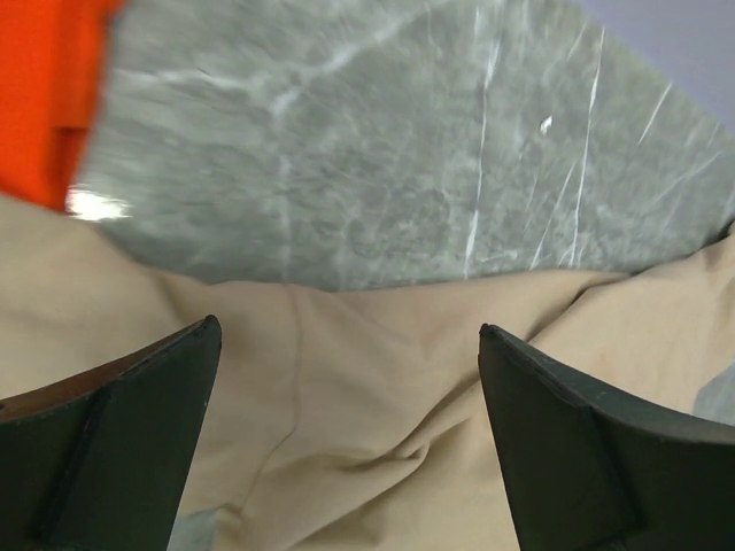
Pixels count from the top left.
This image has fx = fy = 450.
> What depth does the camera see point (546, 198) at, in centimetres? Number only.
32.2
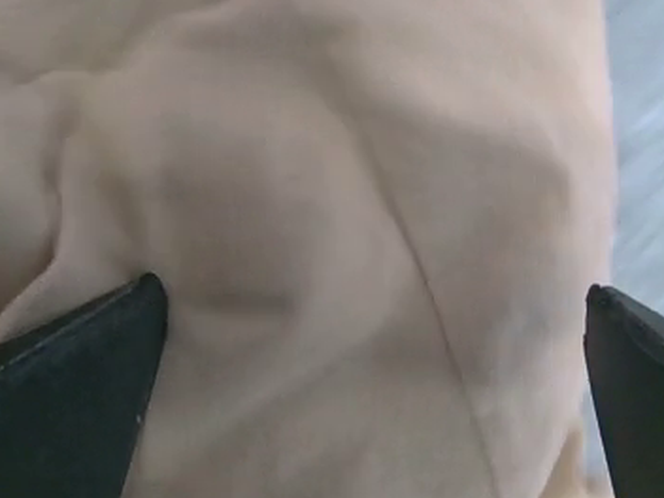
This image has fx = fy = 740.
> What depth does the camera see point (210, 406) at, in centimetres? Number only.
15.2
